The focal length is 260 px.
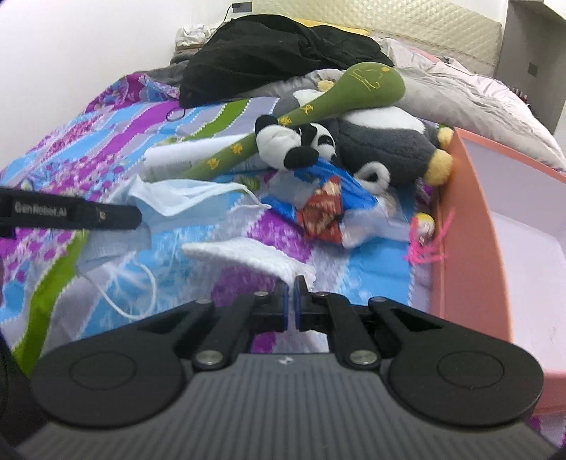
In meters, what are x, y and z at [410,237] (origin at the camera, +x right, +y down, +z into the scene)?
(0.150, 0.023, 0.295)

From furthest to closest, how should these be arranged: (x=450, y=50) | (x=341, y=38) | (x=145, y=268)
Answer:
1. (x=450, y=50)
2. (x=341, y=38)
3. (x=145, y=268)

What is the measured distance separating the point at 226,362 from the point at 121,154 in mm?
522

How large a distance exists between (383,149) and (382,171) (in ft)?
0.103

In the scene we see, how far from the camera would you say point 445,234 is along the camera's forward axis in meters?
0.257

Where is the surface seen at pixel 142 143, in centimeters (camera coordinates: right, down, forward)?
(-29.4, -15.3, 46.2)

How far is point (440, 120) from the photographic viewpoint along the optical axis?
50.8 cm

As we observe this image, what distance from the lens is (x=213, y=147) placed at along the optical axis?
36.3 cm

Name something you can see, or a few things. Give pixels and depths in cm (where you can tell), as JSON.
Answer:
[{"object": "small black-and-white panda plush", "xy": [297, 145], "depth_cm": 29.7}, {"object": "open orange cardboard box", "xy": [471, 226], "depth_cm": 19.4}, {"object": "white knitted cloth", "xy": [248, 257]}]

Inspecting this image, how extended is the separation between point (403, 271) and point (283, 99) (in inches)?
13.01

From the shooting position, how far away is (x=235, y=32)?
57.3 centimetres

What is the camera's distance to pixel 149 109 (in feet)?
1.898

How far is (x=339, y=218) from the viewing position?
272mm

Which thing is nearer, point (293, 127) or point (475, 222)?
point (475, 222)

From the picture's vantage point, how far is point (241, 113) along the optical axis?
1.793ft

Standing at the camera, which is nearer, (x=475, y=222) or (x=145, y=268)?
(x=475, y=222)

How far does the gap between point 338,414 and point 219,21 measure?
7.518ft

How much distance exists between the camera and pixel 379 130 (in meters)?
0.316
